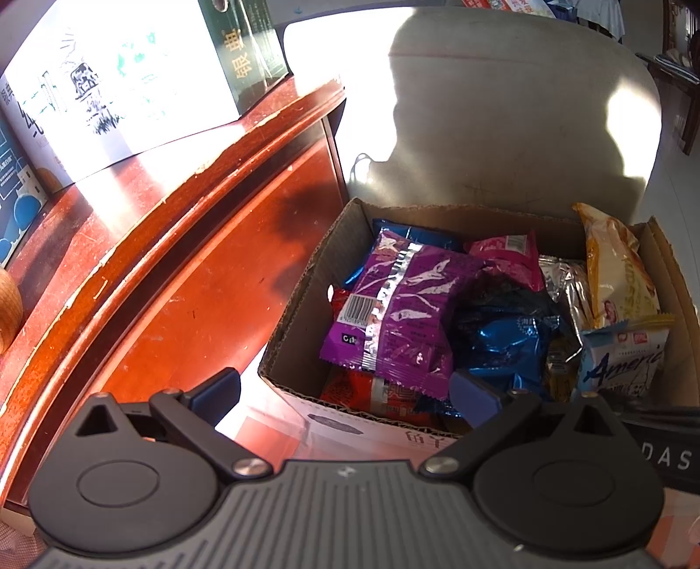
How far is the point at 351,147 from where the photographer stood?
0.323 meters

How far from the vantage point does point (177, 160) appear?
195 mm

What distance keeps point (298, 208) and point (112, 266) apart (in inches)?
7.21

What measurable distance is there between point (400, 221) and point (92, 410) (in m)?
0.288

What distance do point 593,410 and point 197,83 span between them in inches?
11.30

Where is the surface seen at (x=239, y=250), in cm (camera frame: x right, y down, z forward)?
(-8.5, -3.6, 25.0)

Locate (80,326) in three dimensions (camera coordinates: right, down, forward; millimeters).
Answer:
(-144, 17, 134)

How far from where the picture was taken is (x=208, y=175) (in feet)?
0.592

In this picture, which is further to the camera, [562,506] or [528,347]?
[528,347]

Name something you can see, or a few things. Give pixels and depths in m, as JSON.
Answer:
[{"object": "red wooden cabinet", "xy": [175, 263], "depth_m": 0.200}, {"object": "purple packet", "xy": [403, 307], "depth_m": 0.197}]

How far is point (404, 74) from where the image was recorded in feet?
0.755

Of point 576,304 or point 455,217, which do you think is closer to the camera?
point 576,304

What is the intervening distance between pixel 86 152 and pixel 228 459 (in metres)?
0.363

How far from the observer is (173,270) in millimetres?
201

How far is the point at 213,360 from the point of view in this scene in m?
0.258

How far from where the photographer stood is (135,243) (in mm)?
153

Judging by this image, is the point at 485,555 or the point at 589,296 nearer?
the point at 485,555

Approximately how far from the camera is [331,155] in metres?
0.318
